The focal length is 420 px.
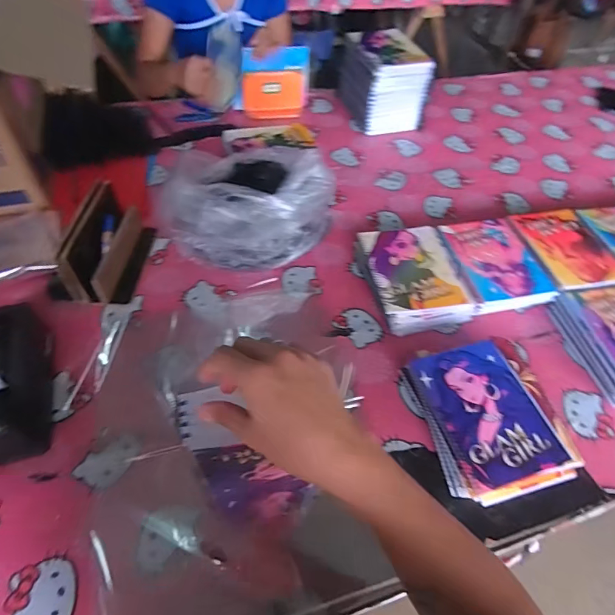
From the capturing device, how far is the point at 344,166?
1.048 meters

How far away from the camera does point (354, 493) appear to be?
0.926 feet

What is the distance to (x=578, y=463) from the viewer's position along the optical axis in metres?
0.560

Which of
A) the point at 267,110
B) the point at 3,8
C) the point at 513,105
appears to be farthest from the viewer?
the point at 513,105

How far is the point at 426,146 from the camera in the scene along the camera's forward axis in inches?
44.65

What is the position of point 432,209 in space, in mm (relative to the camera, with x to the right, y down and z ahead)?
(290, -225, 966)

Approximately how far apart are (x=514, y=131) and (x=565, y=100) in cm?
33.5

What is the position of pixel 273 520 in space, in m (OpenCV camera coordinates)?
(-0.046, 0.291, 0.571)

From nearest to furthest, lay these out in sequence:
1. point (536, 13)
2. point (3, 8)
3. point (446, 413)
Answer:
point (446, 413) < point (3, 8) < point (536, 13)

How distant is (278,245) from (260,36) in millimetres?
673

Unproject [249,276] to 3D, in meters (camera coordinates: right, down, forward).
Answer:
(-0.112, -0.059, 0.807)

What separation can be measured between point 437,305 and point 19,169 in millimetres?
823

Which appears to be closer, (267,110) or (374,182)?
(374,182)

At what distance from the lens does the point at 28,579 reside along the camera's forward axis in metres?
0.488

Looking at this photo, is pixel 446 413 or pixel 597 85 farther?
pixel 597 85

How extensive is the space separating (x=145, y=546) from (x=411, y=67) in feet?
3.794

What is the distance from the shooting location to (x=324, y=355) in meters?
0.686

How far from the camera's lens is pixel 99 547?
50.7cm

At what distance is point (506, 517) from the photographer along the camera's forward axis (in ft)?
1.872

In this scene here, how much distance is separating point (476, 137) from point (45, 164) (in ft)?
3.606

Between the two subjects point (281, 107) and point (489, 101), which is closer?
point (281, 107)

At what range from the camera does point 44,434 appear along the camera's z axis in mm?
586

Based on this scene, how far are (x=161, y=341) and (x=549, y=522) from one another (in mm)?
636
